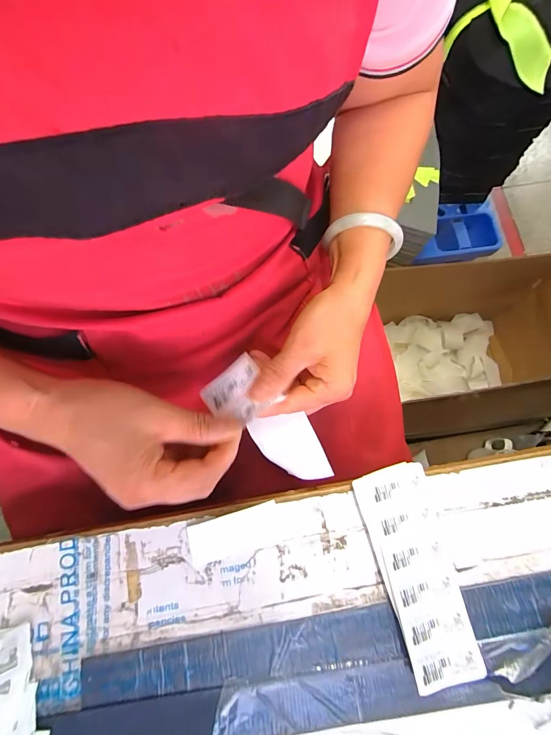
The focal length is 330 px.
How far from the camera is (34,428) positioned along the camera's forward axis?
0.21 m

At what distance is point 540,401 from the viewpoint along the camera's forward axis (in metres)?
0.80

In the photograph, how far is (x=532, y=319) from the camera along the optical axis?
0.93m

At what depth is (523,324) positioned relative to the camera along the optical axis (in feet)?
3.16

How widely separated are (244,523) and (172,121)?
0.922 ft

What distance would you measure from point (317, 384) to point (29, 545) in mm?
271

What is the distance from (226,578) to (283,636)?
2.42 inches

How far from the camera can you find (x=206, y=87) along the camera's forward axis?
0.16 metres

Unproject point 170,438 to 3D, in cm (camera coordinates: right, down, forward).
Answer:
(-7.0, 4.7, 22.4)

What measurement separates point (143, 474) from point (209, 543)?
0.11 metres

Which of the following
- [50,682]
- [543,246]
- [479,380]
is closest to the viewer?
[50,682]

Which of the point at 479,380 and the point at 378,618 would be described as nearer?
the point at 378,618

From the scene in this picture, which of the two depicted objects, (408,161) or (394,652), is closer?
(394,652)

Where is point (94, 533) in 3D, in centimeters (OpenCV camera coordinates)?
(-15.0, 13.8, 27.8)

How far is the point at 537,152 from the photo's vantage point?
1.25 metres

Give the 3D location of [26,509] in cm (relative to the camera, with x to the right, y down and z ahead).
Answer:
(-24.1, 13.7, 32.3)

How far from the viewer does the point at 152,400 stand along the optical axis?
0.738 feet

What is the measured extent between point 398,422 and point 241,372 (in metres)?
0.20

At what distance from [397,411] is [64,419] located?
0.32 meters

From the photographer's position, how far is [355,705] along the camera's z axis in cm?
25.5

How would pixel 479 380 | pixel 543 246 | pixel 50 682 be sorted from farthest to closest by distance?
pixel 543 246 → pixel 479 380 → pixel 50 682

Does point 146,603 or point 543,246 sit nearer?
point 146,603

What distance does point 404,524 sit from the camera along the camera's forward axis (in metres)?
0.27
